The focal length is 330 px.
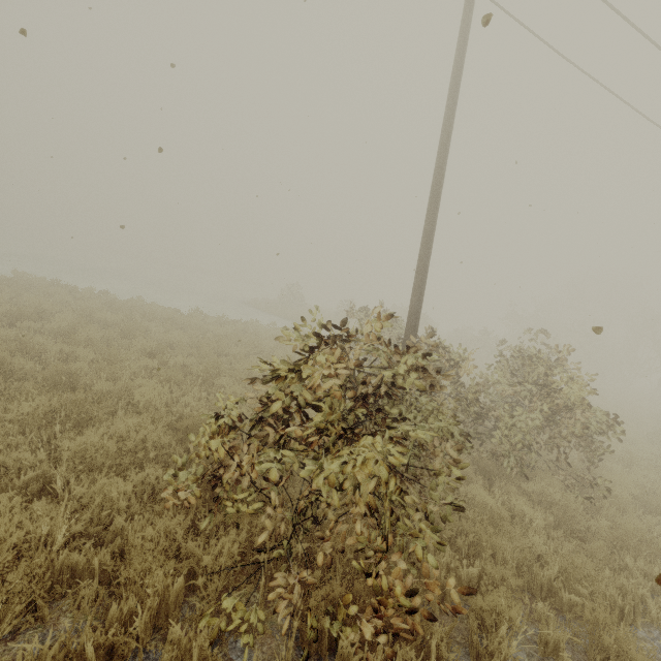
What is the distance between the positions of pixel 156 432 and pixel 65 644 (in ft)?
9.41

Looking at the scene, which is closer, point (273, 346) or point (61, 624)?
point (61, 624)

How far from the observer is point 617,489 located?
6.80m

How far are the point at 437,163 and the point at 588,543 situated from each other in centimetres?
756

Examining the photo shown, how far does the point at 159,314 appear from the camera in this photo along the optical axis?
1392 centimetres

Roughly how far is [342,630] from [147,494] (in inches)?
108

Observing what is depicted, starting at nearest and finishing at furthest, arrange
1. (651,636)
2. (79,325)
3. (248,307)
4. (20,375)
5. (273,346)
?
(651,636) < (20,375) < (79,325) < (273,346) < (248,307)

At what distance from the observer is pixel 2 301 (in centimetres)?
988

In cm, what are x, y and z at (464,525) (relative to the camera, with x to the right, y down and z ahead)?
(184, 268, 455)

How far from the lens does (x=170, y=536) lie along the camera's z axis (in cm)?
327

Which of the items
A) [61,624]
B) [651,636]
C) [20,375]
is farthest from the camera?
[20,375]

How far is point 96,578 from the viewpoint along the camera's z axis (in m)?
2.95

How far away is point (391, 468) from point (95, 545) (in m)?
3.26

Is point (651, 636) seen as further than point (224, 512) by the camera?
Yes

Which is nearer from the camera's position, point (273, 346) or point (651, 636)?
point (651, 636)

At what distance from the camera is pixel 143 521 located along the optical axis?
3467 mm

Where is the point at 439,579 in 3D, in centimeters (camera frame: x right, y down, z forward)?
(122, 279, 370)

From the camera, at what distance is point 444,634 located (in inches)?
116

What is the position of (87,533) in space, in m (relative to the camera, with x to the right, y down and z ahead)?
(-2.58, 2.15, 3.50)

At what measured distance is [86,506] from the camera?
11.8 feet

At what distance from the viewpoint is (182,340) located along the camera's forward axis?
10859 mm
